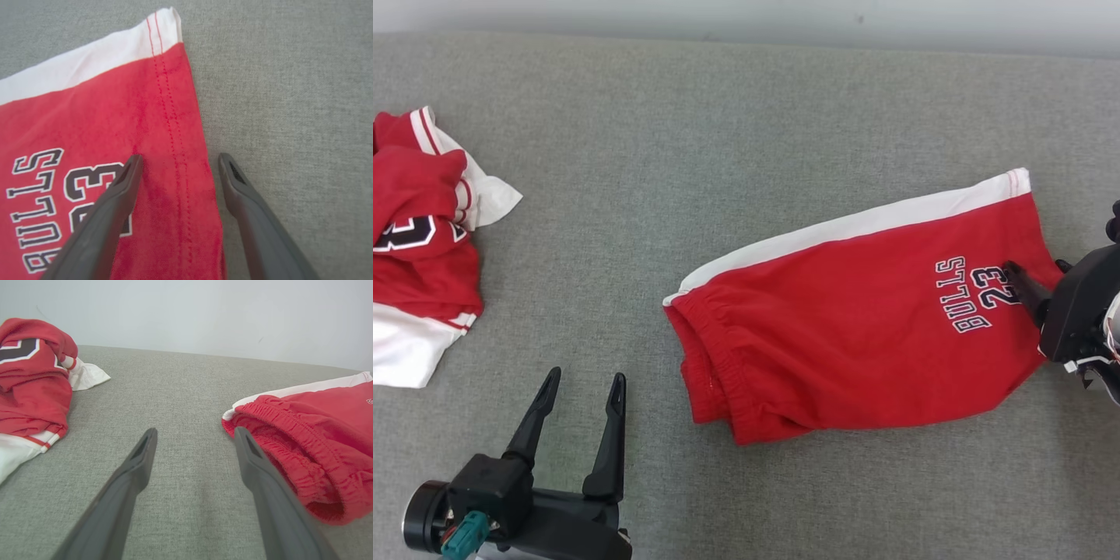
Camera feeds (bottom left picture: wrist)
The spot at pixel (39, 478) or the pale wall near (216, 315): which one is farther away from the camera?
That would be the pale wall near (216, 315).
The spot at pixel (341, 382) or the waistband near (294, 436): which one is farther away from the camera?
That would be the spot at pixel (341, 382).
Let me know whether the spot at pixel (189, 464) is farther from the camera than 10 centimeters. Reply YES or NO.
YES
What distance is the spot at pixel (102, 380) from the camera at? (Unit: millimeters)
256 millimeters.
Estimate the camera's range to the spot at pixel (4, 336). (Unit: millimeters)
169 millimeters, roughly.
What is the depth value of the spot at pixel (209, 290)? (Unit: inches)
It's roughly 18 inches from the lens.
